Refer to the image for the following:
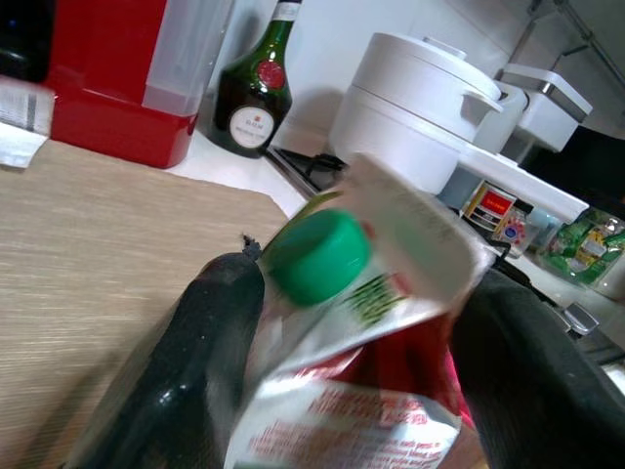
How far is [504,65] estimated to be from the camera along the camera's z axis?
858mm

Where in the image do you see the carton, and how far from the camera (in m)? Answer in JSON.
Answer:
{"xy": [370, 323], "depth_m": 0.082}

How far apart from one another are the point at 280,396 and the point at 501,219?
2.342 ft

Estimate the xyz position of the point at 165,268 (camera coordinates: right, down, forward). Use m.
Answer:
(-0.087, 0.018, 0.231)

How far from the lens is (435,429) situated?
0.091 metres

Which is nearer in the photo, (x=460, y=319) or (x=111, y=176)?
(x=460, y=319)

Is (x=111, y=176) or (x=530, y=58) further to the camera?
(x=530, y=58)

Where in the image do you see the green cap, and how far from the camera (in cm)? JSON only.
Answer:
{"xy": [318, 256], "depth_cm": 9.0}

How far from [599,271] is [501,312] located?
0.797m

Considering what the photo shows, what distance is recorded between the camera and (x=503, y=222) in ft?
2.336

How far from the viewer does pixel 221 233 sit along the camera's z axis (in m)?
0.304

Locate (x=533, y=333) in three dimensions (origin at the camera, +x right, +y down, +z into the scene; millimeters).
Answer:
(36, 16, 66)

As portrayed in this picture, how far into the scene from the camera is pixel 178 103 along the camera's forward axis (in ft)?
1.117

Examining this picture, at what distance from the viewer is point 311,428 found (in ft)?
0.285

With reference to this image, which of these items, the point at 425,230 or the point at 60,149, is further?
the point at 60,149

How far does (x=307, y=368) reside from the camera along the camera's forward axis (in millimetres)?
84

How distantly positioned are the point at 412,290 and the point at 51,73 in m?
0.313

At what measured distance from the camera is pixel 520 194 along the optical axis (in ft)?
1.678

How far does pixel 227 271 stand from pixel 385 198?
4.8cm
